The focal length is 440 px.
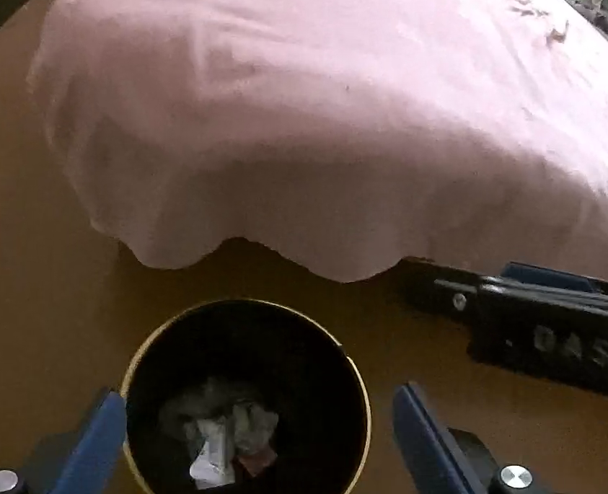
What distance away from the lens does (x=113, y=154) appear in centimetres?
39.6

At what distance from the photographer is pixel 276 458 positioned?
56.5cm

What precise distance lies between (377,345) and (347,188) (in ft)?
1.316

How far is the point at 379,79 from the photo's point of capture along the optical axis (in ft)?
1.310

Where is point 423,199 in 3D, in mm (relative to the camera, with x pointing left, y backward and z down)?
(-115, -416, -46)

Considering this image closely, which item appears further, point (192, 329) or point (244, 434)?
point (244, 434)

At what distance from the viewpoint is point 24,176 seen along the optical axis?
68.0 centimetres

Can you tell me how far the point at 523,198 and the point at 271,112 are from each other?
0.275 m

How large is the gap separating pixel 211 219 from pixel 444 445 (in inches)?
14.91

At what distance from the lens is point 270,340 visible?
0.486 meters

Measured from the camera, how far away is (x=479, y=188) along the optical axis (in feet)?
1.356

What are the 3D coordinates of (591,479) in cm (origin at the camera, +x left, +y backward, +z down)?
(-64.6, -72.0, 48.2)

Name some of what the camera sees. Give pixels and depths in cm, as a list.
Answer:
- round black bin (358, 386): 42.8 cm
- pink bedspread (325, 62): 39.3 cm
- bin among crumpled trash (246, 422): 56.9 cm
- white sachet (211, 459): 52.8 cm

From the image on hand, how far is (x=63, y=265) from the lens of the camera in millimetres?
625

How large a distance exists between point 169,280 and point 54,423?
285 millimetres

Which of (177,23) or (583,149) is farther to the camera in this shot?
(583,149)

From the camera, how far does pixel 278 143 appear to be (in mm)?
360

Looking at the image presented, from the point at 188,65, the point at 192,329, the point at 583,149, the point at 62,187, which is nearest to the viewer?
the point at 188,65
